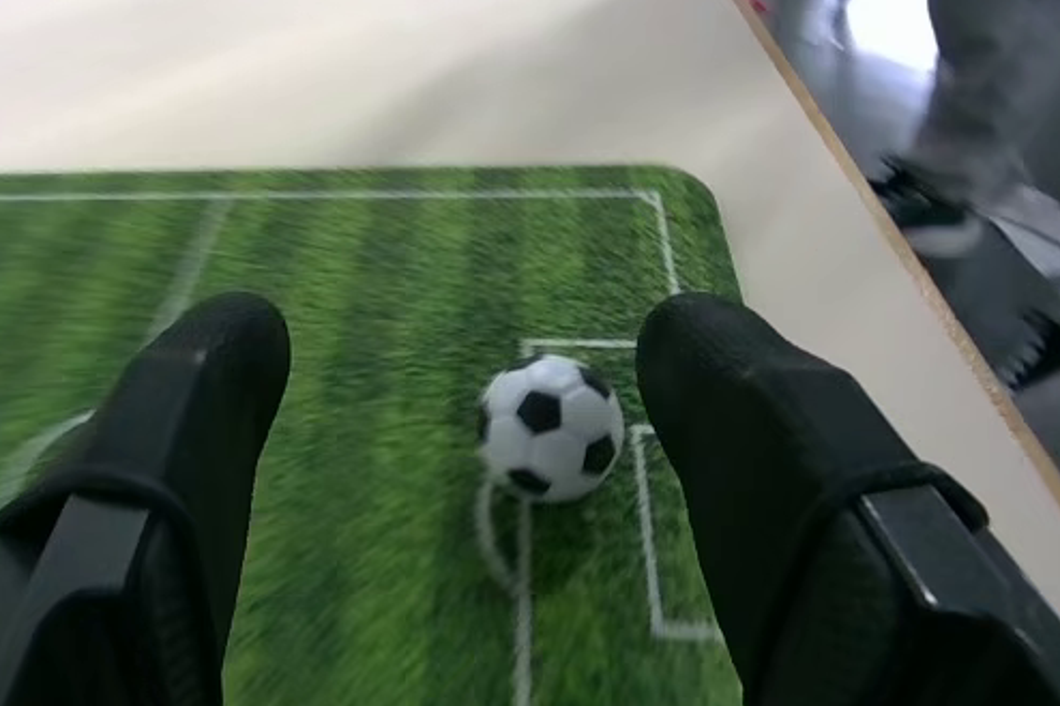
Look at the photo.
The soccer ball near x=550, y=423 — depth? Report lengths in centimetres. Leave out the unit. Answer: 13.6
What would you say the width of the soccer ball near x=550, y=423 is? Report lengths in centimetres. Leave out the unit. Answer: 2.4
